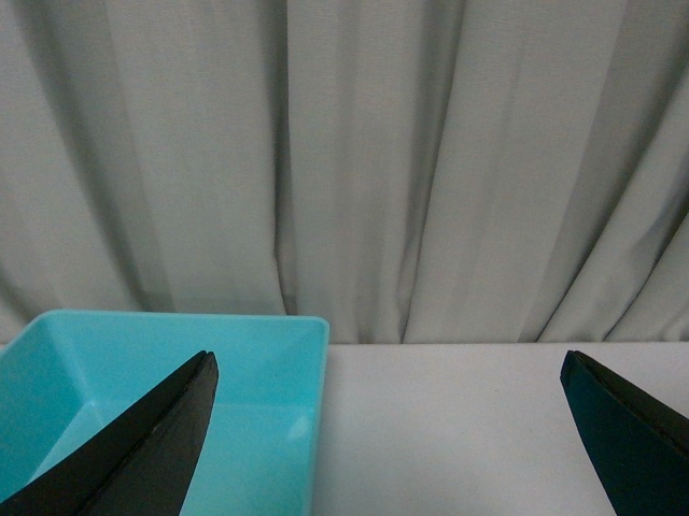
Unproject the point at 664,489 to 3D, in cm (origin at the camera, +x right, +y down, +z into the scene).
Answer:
(5.5, 3.9, 7.3)

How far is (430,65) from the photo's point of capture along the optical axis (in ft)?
1.067

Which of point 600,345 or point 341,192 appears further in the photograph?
point 600,345

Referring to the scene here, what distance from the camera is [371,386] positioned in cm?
43.0

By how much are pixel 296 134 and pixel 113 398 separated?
0.299 metres

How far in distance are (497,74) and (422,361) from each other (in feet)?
0.943

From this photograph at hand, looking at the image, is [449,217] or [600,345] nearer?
[449,217]

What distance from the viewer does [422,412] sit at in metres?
0.406

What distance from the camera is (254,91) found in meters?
0.314

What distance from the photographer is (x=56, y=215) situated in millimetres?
361

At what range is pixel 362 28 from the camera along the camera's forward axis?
292 mm

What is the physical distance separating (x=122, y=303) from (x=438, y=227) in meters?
0.317

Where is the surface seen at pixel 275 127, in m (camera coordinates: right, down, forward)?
(-0.055, -0.109, 0.340)

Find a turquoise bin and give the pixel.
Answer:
(270, 356)

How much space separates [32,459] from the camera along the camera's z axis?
0.342 meters

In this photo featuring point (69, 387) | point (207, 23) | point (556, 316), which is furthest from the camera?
point (556, 316)

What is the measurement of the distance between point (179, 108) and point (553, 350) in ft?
1.467

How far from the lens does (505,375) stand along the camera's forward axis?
447 millimetres
